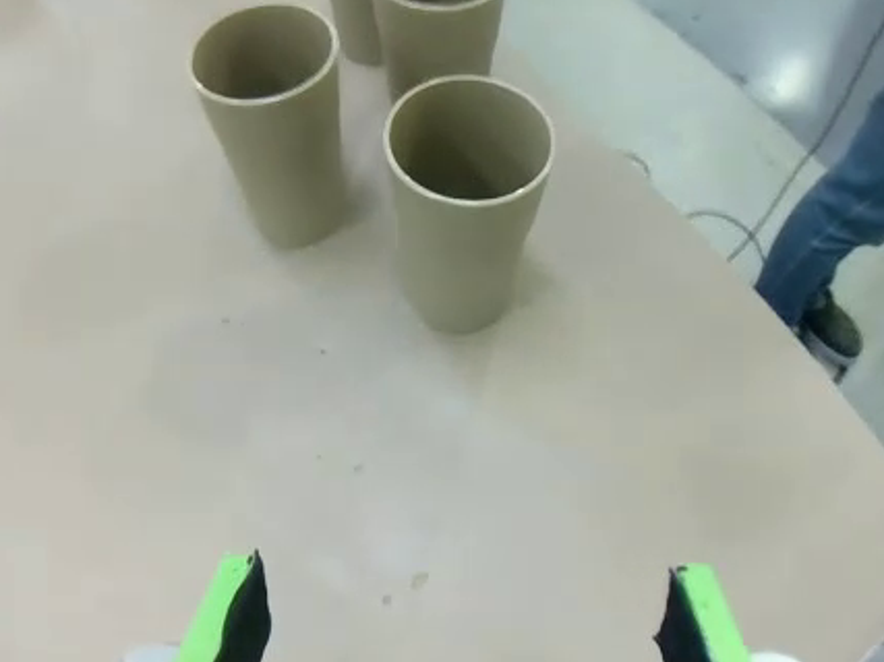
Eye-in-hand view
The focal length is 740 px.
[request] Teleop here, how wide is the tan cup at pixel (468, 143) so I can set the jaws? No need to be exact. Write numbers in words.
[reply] Seven centimetres.
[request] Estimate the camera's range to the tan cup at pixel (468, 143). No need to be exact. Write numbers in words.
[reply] Forty-two centimetres.
